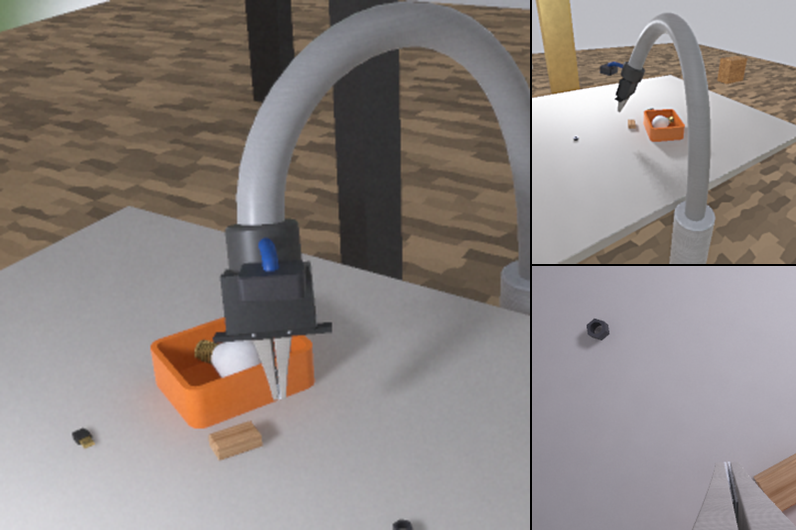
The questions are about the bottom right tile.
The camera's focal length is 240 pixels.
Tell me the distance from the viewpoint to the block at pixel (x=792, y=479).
17.0 centimeters
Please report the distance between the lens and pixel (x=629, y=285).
22.9 centimeters
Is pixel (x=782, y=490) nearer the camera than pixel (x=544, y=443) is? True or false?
true
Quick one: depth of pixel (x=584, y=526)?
22.1 centimeters
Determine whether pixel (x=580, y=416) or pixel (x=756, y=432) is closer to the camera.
pixel (x=756, y=432)
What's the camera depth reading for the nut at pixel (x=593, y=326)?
22.9 centimeters
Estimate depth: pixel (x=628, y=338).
22.5 centimeters
